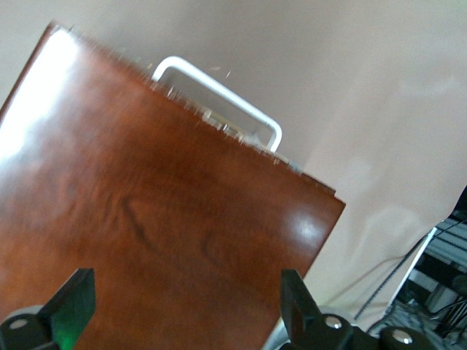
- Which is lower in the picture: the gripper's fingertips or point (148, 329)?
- Point (148, 329).
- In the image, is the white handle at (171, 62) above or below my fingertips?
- Above.
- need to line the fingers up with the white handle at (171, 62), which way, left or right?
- Left.
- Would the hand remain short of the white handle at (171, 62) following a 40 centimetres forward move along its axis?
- No.
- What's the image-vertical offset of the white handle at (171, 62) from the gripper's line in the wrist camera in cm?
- Up 15.4 centimetres.
